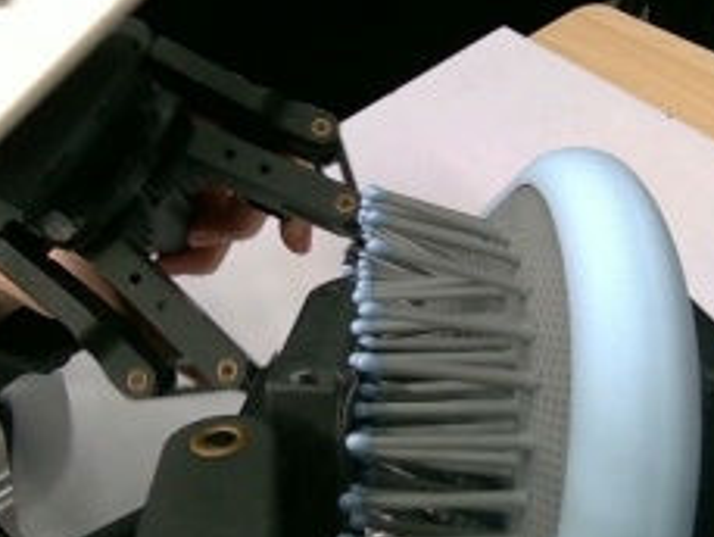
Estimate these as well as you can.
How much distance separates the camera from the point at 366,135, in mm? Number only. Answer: 566
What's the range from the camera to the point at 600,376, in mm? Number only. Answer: 64
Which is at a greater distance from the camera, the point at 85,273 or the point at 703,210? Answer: point at 703,210
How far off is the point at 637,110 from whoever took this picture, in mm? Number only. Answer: 482
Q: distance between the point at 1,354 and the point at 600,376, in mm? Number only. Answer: 237
